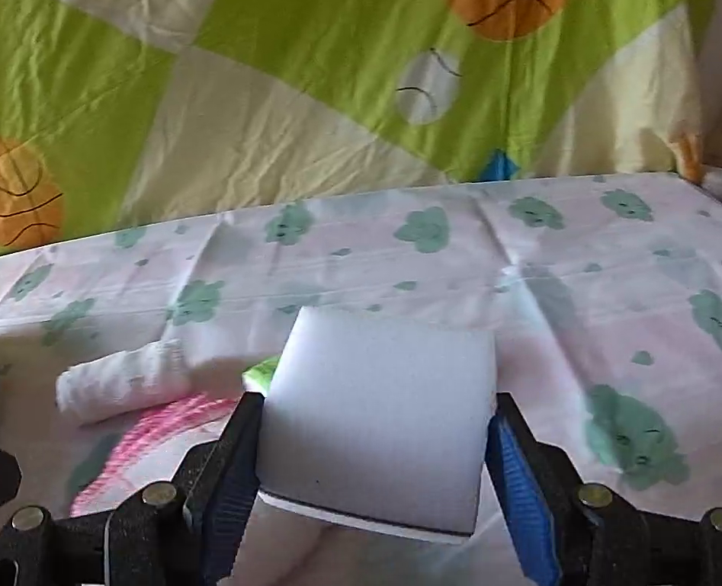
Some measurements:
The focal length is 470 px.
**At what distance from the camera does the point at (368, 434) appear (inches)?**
4.1 in

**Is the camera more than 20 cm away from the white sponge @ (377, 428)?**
no

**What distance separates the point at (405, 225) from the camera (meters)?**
0.381 m

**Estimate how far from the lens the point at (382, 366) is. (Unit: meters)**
0.116 m

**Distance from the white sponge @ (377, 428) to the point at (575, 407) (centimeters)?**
13.8 cm

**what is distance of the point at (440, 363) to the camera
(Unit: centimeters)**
11.5 cm

